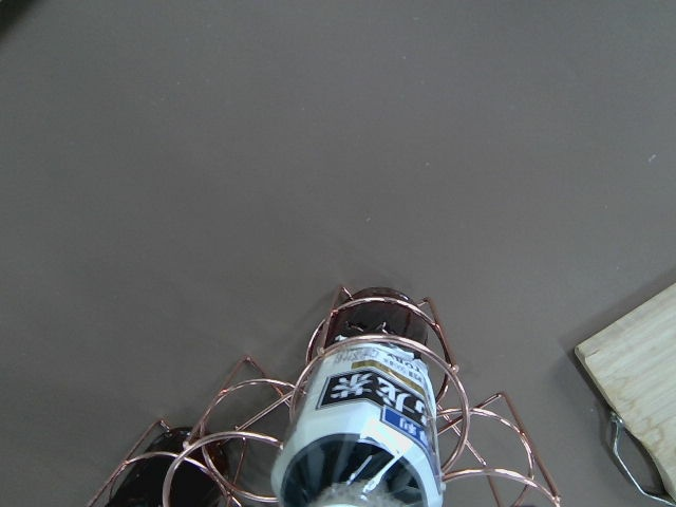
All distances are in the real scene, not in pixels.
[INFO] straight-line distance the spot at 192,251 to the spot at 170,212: 30 mm
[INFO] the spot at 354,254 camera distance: 339 mm
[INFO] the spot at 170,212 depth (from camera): 328 mm
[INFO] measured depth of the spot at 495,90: 312 mm
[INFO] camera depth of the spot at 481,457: 386 mm
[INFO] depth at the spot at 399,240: 338 mm
